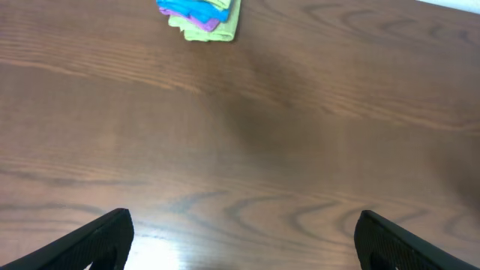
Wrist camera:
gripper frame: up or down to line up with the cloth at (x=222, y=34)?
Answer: up
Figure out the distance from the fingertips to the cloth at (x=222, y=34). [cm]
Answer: 43.8
